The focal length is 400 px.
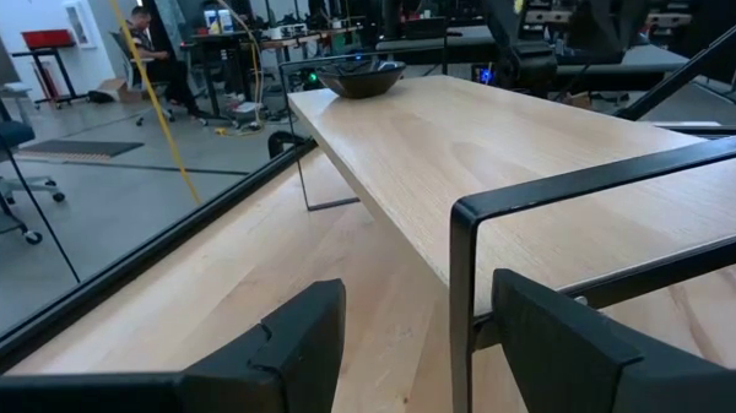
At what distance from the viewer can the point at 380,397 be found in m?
0.262

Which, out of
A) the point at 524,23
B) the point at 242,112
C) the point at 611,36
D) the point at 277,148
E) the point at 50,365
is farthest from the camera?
the point at 242,112

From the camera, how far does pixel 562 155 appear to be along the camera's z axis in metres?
0.245

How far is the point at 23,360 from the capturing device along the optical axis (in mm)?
330

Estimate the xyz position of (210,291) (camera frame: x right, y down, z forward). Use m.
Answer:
(-0.154, 0.083, 0.389)

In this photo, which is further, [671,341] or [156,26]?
[156,26]

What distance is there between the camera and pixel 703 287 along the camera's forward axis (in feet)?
1.087

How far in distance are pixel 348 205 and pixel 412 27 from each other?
2.543ft

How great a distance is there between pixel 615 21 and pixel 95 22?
512.3 cm

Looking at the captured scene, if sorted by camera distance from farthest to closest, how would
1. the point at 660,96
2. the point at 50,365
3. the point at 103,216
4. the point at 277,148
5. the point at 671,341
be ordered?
the point at 103,216, the point at 277,148, the point at 660,96, the point at 50,365, the point at 671,341

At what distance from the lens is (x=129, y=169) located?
10.870ft

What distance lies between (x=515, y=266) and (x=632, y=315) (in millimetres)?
238

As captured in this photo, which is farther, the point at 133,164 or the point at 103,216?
the point at 133,164

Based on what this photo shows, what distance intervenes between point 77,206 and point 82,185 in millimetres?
413

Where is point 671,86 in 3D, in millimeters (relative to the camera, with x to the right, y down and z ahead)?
(448, -177, 571)

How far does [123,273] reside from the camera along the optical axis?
0.413 m

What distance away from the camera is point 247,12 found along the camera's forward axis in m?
3.601

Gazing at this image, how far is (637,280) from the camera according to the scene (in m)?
0.129

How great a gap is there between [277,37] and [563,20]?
362.8 cm

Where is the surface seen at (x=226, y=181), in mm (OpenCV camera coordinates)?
(-1018, -175, 2887)

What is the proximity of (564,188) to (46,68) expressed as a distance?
5.472 m

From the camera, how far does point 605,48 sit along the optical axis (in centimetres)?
41.8

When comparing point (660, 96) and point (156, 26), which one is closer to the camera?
point (660, 96)
